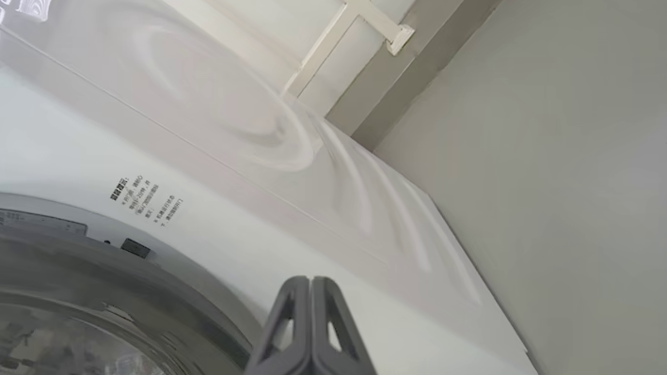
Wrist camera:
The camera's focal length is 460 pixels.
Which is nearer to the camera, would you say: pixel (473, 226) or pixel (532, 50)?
pixel (473, 226)

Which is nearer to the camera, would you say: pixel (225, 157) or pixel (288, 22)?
pixel (225, 157)

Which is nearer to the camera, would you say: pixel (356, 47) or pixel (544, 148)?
pixel (544, 148)

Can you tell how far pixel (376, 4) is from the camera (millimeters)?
1298

